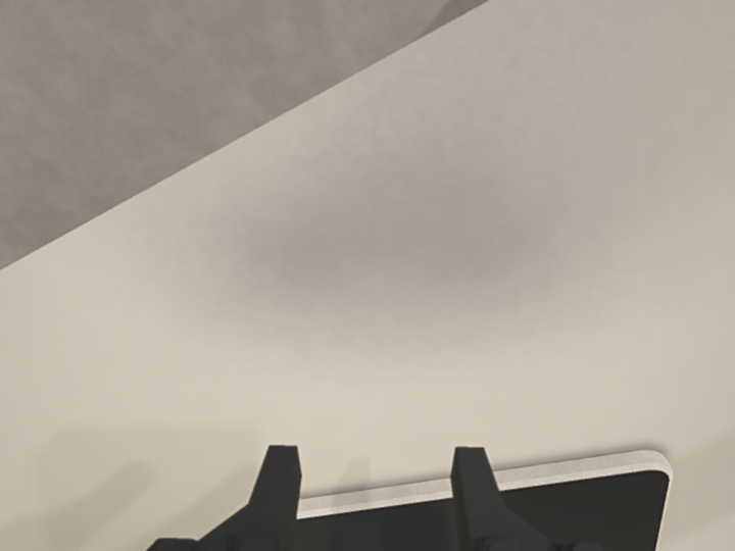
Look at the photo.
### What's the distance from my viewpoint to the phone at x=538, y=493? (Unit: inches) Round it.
The camera is 7 in from the phone at x=538, y=493.

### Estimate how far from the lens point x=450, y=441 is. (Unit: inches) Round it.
I'd estimate 7 in.

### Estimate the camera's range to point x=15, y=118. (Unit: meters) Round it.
About 0.86 m.

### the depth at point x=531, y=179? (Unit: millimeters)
That's 123 mm.

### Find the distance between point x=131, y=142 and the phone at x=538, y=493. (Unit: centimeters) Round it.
About 89 cm, straight-line.

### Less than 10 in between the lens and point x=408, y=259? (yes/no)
Yes.

